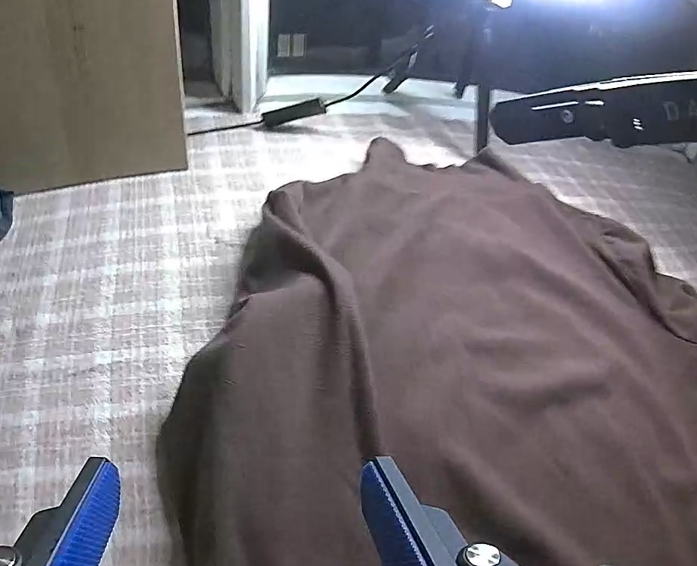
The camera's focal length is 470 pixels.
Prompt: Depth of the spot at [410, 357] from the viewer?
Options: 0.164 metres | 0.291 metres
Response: 0.291 metres

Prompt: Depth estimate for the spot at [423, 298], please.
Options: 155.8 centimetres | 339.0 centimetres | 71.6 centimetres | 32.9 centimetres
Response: 32.9 centimetres

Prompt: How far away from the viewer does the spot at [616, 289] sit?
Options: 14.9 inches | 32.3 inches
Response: 14.9 inches

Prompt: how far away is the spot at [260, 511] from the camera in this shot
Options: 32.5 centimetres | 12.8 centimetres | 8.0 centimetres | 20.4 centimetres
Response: 20.4 centimetres

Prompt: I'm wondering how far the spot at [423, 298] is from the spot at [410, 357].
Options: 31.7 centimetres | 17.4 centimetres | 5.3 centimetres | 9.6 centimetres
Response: 5.3 centimetres

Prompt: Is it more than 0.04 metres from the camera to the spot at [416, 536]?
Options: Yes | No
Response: Yes

